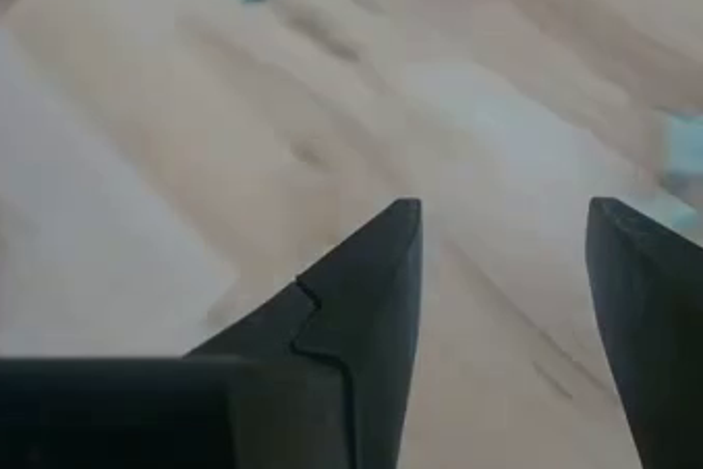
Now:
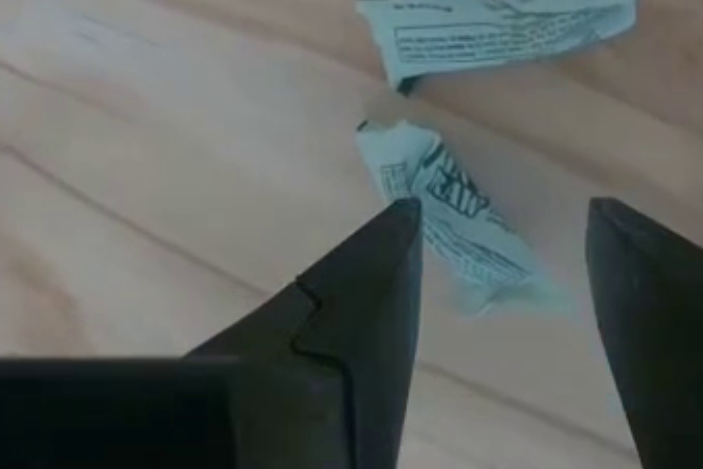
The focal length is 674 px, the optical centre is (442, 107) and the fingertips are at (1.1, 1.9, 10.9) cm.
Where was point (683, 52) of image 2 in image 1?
out of view
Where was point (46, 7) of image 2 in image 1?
[444, 73]
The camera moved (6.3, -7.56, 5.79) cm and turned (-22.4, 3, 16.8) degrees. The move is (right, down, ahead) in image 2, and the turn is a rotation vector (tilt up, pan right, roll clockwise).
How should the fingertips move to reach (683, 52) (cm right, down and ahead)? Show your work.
Same point in image 1: out of view, so can't triangulate
Depth ≈ 14.7 cm
Right of the camera = (x − centre x) × depth ÷ focal length = (683 − 442) × 14.7 ÷ 674 = 5.3 cm
Down from the camera = (y − centre y) × depth ÷ focal length = (52 − 107) × 14.7 ÷ 674 = -1.2 cm
Offset = (right, down, depth) − fingertips = (5.3, -1.2, 14.7) − (1.1, 1.9, 10.9) = (4.2, -3.1, 3.8) cm
Between the fingers? no
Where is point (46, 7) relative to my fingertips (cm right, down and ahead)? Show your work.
Same point in image 1: (444, 73)
Lens distortion: small
Without the rotation = (444, 73) rotated by (22.4, -3, -16.8) degrees = (355, -201)
Disparity in x = 355 − 46 = 309 px
Pixels from centre = 355 − 442 = -87 px
Depth = (focal length × move right − pixels from centre × move ahead) ÷ disparity = (674 × 6.3 − (-87) × 5.79) ÷ 309 = (4246.2 − (-503.73)) ÷ 309 = 4749.93 ÷ 309 = 15.4 cm
Right of the camera = (x − centre x) × depth ÷ focal length = (46 − 442) × 15.4 ÷ 674 = -9.0 cm
Down from the camera = (y − centre y) × depth ÷ focal length = (7 − 107) × 15.4 ÷ 674 = -2.3 cm
Offset = (right, down, depth) − fingertips = (-9.0, -2.3, 15.4) − (1.1, 1.9, 10.9) = (-10.1, -4.2, 4.5) cm
Between the fingers? no
